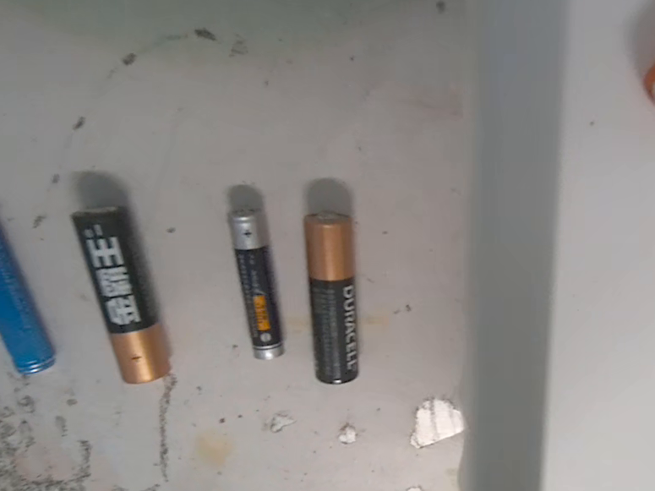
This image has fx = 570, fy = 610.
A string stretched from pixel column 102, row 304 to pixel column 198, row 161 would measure 0.051 metres.
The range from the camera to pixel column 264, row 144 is 0.184 metres.
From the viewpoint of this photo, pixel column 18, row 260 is 0.209 metres away.
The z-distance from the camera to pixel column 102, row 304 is 0.198 metres.
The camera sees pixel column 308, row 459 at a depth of 0.209 metres.
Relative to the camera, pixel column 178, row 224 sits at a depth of 0.196 metres.
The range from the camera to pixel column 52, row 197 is 0.201 metres.
